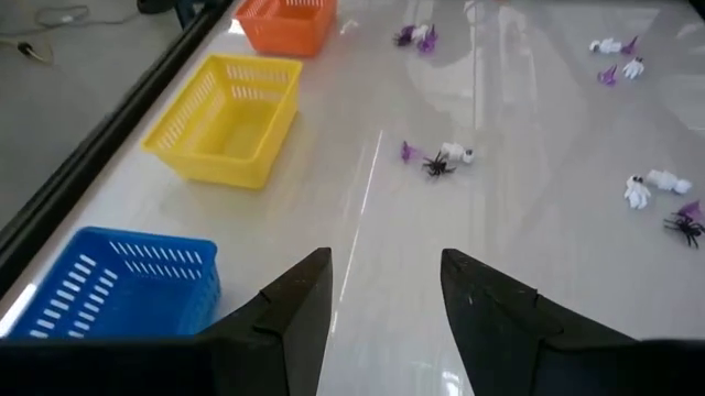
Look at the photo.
Determine which of the blue basket at (130, 285) and the yellow basket at (216, 136) is farther from the gripper's fingertips and name it. Answer in JSON. -> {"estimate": "yellow basket"}
In camera terms, the target is the black spider at (684, 224): what left/right, up/down and forward/back move should the blue basket at (130, 285) make to get there? (Unit: metres) Count left and up and forward as positive. Answer in JSON. -> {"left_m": -0.488, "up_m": 0.050, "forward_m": 0.017}
